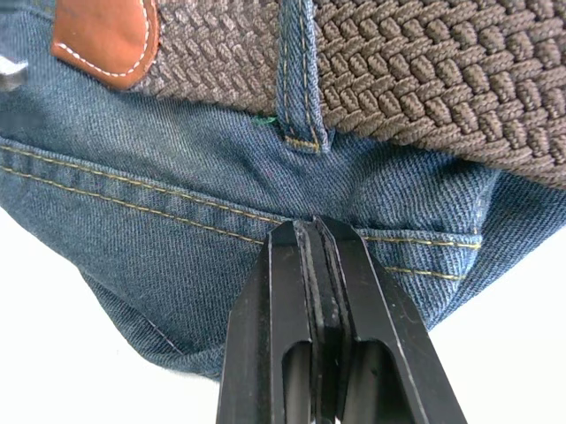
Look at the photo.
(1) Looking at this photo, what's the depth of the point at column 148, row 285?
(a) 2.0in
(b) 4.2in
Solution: (b) 4.2in
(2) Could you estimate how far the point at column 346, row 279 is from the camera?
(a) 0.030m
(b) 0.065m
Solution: (b) 0.065m
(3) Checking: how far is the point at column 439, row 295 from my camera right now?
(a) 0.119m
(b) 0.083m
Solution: (b) 0.083m
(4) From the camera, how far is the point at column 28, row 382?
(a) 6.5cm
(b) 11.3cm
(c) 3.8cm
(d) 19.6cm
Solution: (b) 11.3cm
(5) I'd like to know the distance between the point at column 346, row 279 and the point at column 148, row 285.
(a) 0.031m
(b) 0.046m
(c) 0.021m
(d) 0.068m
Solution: (d) 0.068m
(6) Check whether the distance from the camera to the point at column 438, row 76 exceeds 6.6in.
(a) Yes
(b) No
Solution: (b) No
